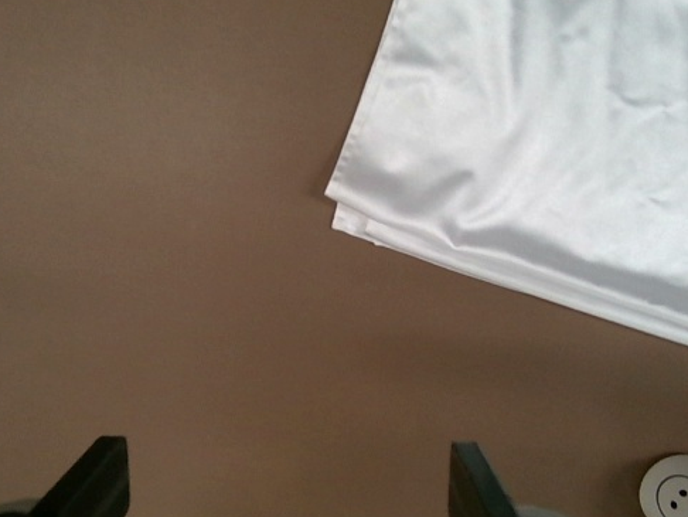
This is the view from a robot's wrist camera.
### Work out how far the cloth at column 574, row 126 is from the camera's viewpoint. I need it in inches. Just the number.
21.4

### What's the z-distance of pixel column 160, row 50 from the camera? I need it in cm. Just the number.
52.5

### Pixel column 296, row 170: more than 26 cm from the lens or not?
yes

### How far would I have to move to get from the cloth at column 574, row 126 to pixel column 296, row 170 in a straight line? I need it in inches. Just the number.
10.8

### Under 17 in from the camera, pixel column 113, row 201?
no

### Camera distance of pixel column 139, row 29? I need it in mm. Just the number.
522

